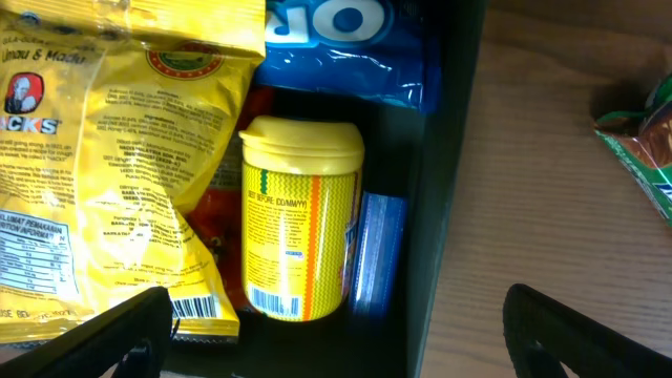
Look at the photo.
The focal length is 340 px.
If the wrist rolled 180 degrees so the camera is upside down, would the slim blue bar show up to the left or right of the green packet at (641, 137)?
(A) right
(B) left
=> A
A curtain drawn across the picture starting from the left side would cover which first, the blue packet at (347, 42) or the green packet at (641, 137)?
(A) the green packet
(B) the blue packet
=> B
